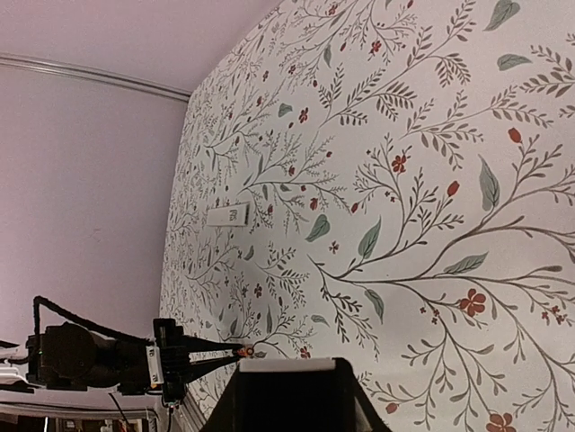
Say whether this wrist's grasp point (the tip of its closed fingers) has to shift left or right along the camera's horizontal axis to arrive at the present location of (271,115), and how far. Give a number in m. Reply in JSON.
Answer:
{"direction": "left", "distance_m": 0.023}

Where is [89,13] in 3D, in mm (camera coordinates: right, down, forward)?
(-418, -420, 451)

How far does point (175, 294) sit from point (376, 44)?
63.9 cm

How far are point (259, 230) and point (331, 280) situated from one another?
0.135 meters

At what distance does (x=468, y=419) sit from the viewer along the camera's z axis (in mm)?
129

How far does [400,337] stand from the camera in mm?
183

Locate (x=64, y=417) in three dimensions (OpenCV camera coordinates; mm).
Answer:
(-704, 633, 632)

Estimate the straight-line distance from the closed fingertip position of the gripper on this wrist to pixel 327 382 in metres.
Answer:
0.021

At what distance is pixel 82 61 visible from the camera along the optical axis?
647mm

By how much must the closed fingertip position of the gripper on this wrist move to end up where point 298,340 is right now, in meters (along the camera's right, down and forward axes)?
(0.008, 0.065, 0.178)

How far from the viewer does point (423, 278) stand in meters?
0.177

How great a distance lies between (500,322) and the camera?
13.0 centimetres

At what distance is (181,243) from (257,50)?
0.434 metres

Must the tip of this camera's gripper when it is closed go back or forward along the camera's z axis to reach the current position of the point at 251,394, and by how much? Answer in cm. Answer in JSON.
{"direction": "back", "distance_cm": 2.0}

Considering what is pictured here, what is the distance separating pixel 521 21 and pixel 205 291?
526 mm

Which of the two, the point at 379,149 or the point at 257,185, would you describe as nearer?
the point at 379,149

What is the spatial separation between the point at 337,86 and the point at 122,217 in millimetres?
741

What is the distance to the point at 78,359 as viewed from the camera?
0.754ft

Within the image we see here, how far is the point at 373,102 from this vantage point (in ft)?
0.757

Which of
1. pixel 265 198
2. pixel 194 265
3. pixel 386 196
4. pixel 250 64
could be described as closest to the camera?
pixel 386 196

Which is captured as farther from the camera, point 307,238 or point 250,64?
point 250,64

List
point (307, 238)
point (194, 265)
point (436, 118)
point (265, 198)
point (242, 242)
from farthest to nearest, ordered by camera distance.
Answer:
point (194, 265)
point (242, 242)
point (265, 198)
point (307, 238)
point (436, 118)

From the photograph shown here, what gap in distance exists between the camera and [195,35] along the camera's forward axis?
1.831ft

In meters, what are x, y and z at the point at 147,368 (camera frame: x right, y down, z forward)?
(-0.163, 0.177, 0.298)

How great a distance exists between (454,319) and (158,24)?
0.686 metres

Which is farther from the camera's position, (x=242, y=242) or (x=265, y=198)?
(x=242, y=242)

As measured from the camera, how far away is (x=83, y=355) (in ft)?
0.764
